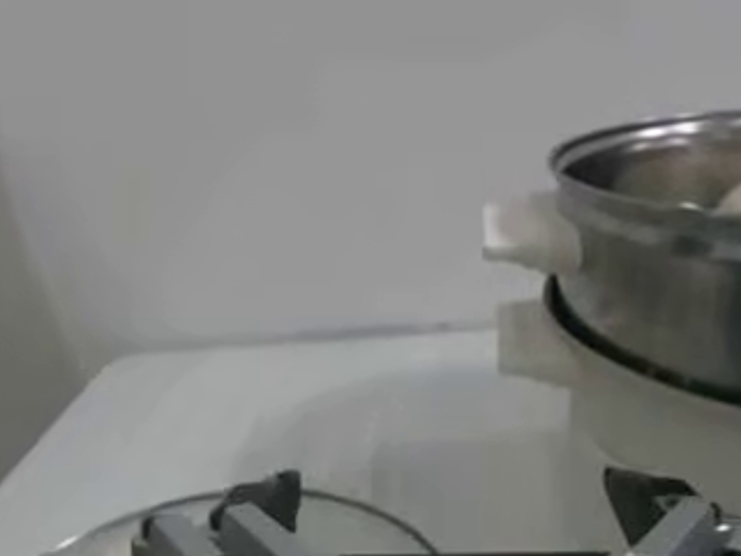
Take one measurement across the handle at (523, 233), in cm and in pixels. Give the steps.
Real size: about 4.5 cm
Edge pixels: (483, 233), (578, 233)
Size in the image = 578 - 483 = 95 px
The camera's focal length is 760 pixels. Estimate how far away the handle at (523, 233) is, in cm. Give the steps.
Depth = focal length * real size / size in the image = 760 * 4.5 / 95 = 36.0 cm
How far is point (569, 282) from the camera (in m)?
0.37
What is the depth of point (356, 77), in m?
0.66
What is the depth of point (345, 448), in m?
0.56
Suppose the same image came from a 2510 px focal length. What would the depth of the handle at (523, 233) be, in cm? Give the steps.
Depth = focal length * real size / size in the image = 2510 * 4.5 / 95 = 118.9 cm
